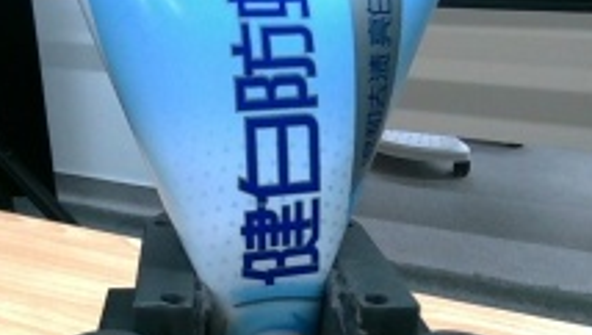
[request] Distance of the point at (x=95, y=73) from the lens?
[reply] 162.9 centimeters.
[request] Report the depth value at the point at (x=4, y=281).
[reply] 45.2 centimeters.
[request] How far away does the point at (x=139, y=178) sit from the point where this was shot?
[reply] 175.4 centimeters.
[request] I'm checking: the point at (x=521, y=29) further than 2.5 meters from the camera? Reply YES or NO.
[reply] NO.
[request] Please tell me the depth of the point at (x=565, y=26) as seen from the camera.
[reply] 135.3 centimeters.
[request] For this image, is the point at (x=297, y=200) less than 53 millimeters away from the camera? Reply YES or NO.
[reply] NO.
